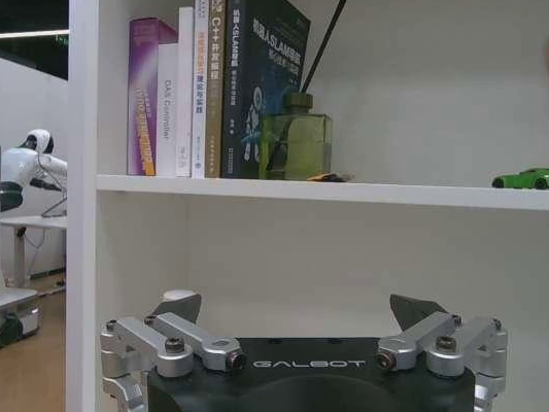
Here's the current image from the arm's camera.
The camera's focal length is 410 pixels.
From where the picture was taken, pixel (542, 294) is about 57.6 cm away.
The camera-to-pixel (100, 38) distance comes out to 47.7 cm.
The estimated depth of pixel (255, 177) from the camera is 53.8 cm.
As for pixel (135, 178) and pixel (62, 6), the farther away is pixel (62, 6).
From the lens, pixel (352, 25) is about 62.8 cm away.
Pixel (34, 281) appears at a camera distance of 395.1 cm.
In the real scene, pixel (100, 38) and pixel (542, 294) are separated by 68.0 cm, point to point.
